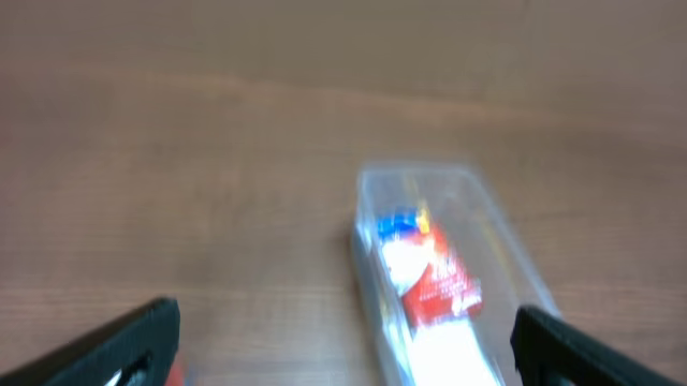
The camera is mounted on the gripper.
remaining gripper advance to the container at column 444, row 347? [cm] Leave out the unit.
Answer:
14.4
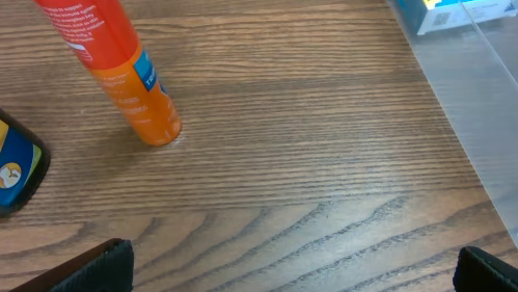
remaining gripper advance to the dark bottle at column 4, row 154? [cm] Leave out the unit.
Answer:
8.1
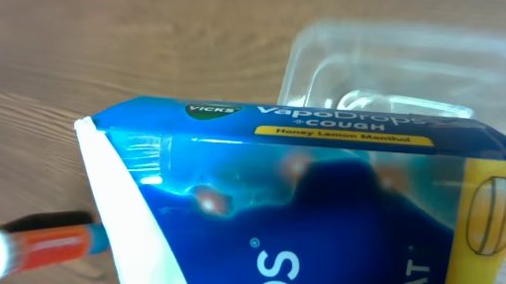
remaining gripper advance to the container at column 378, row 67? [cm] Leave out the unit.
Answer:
20.2
